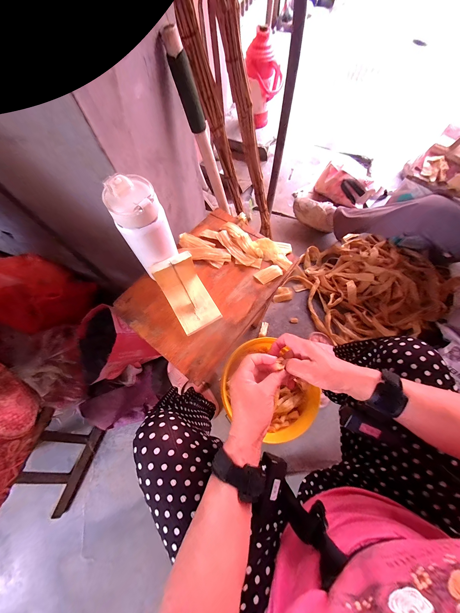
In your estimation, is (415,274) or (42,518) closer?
(42,518)

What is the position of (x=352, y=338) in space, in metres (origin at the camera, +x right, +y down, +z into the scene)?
(0.452, 0.117, 0.782)

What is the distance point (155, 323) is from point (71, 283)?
1.547 ft

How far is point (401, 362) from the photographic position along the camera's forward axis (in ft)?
1.166

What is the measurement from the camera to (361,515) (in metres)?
0.293

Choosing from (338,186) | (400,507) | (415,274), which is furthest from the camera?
(338,186)

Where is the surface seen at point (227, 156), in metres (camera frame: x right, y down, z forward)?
(-0.007, -0.467, 0.663)

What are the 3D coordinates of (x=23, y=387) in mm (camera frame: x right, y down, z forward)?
(-461, 182, 474)

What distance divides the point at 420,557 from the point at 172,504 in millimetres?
268

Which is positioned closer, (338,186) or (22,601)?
(22,601)

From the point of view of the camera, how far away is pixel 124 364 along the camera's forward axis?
24.00 inches

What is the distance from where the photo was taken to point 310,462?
65.5 centimetres

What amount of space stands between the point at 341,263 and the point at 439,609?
2.970 ft

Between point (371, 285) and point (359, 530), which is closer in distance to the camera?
point (359, 530)

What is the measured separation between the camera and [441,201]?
0.620m

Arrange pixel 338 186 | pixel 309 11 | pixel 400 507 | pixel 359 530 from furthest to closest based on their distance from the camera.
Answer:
pixel 309 11
pixel 338 186
pixel 400 507
pixel 359 530

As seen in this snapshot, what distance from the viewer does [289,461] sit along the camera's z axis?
25.99 inches

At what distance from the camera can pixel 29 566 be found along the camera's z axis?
0.597 metres

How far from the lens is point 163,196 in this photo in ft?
1.371

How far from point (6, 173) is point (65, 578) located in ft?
3.272

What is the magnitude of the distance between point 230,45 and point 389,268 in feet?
2.708

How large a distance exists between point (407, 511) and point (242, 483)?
252 millimetres

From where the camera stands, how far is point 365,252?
89.4cm
